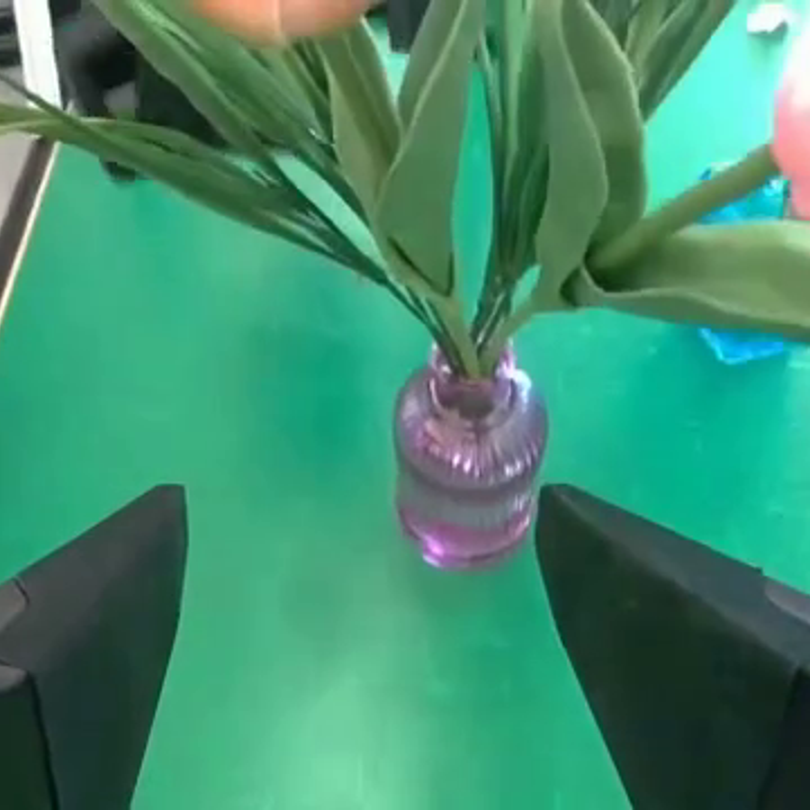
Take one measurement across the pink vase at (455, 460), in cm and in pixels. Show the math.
Real size ≈ 5.5 cm
Endpoints: (397, 460), (541, 460)
Size in the image = 541 − 397 = 144 px
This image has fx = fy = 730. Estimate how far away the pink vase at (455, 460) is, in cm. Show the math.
Depth = focal length × real size / size in the image = 730 × 5.5 / 144 = 27.9 cm
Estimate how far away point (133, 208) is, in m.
0.527
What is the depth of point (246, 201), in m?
0.171
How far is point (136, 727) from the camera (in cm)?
8.2
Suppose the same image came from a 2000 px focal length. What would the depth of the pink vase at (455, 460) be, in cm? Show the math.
Depth = focal length × real size / size in the image = 2000 × 5.5 / 144 = 76.4 cm
